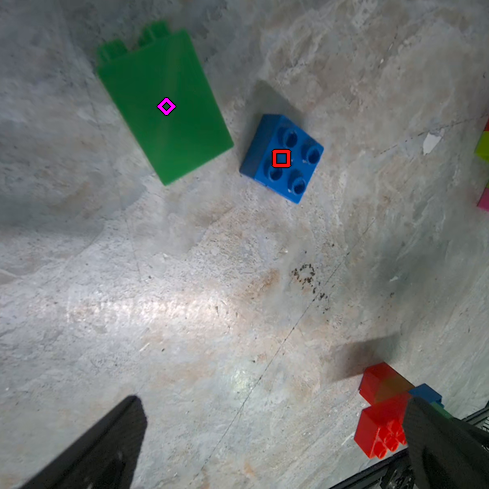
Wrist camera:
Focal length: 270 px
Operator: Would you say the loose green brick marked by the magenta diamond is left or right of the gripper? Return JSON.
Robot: {"result": "left"}
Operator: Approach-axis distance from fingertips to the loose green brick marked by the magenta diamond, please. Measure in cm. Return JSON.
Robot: {"result_cm": 4.4}
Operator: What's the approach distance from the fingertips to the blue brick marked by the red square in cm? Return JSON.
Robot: {"result_cm": 8.0}
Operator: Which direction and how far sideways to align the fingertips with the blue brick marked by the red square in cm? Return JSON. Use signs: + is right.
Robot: {"right_cm": 0.4}
